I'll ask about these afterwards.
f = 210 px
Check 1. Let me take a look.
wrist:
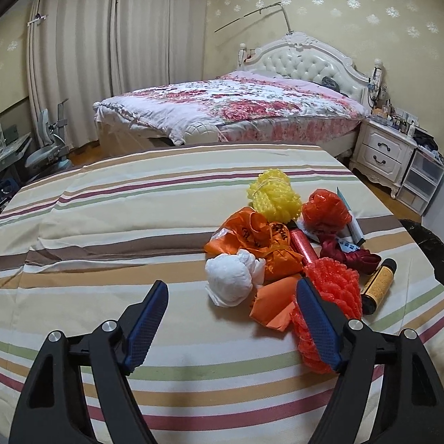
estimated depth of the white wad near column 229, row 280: 0.149 metres
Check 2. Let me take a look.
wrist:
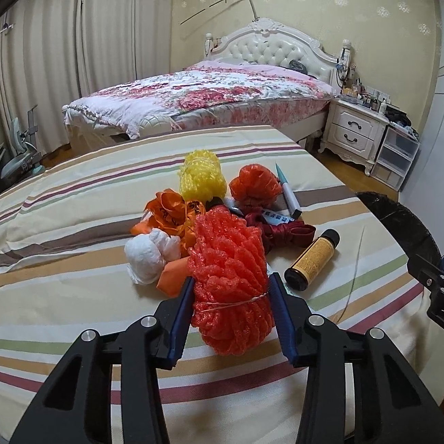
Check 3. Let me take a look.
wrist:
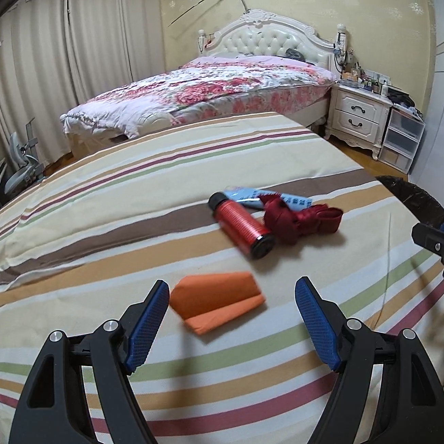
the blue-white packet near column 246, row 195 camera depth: 0.203 metres
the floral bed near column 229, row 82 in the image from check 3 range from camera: 0.701 metres
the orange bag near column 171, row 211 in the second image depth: 0.181 metres
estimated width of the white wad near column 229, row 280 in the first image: 0.046 metres
